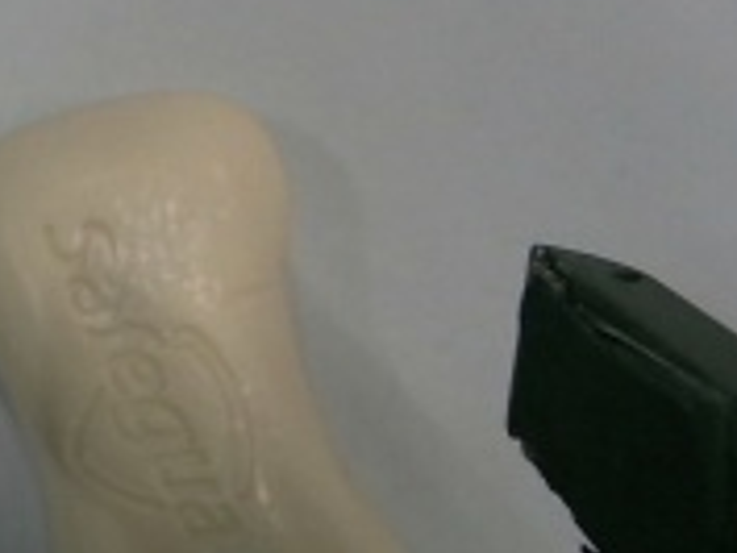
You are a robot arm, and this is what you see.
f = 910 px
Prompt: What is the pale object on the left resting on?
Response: A plain grey surface.

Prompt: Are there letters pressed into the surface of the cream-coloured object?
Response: Yes, the cream-coloured object has letters pressed into it.

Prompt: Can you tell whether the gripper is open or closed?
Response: Can't tell; only one dark finger shows.

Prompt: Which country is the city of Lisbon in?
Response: Lisbon is in Portugal.

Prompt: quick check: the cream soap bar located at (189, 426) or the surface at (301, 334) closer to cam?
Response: the cream soap bar located at (189, 426)

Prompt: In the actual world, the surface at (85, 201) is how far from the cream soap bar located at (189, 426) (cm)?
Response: 3 cm

